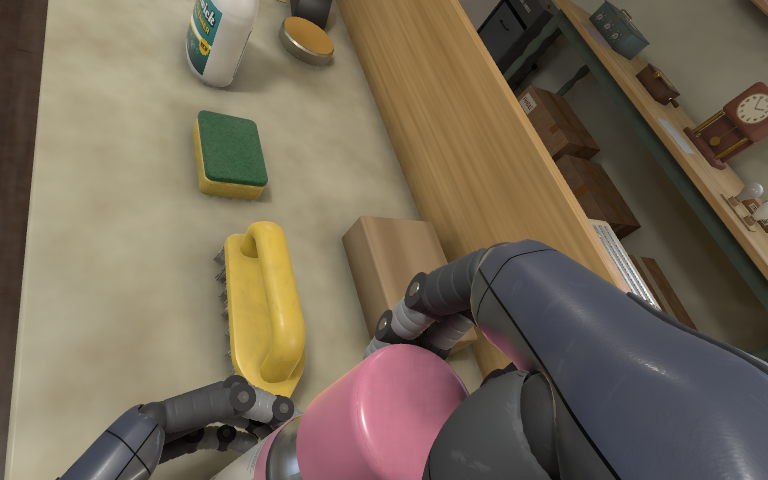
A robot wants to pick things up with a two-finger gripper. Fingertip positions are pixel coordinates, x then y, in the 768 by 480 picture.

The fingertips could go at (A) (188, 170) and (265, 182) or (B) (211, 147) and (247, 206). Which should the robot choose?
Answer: A

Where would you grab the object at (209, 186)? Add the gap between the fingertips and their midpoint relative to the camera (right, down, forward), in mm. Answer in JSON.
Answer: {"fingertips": [[188, 175], [266, 191]], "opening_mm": 83, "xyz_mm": [-167, -60, 487]}

